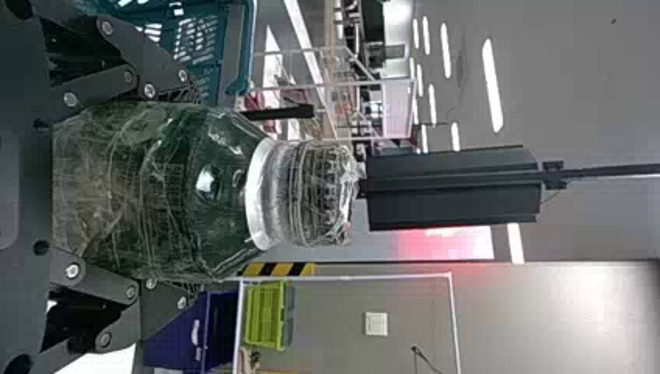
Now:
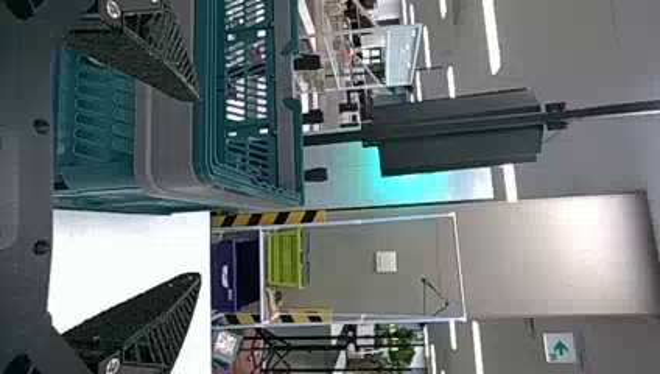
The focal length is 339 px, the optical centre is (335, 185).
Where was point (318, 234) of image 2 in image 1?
[304, 289]
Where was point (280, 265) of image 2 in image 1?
[259, 322]
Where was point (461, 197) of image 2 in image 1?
[462, 256]
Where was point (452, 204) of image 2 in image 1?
[452, 264]
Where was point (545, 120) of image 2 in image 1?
[543, 179]
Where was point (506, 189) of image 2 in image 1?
[511, 250]
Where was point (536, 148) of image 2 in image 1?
[534, 208]
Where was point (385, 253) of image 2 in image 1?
[375, 314]
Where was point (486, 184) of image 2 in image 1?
[488, 244]
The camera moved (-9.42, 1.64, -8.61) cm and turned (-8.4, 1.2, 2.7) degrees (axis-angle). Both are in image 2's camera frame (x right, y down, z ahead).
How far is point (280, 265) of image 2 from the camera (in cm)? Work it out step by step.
Same point in image 1: (259, 322)
Lens distortion: small
Corrected for the turn = (259, 322) rotated by (8.4, -1.2, -2.7) degrees = (260, 271)
Shift in x = 260 - 280 = -20 px
Pixels from centre = 260 - 335 = -75 px
Depth = (focal length * move right - pixels from centre * move ahead) / shift = (339 * (-9.42) - (-75) * (-8.61)) / (-20) = (-3193.38 - 645.75) / (-20) = -3839.13 / (-20) = 192.0 cm
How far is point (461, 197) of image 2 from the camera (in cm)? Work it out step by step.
Same point in image 1: (462, 256)
Lens distortion: small
Corrected for the turn = (462, 256) rotated by (8.4, -1.2, -2.7) degrees = (454, 199)
Shift in x = 454 - 461 = -7 px, too small to triangulate
Estimated depth ≈ 216.1 cm
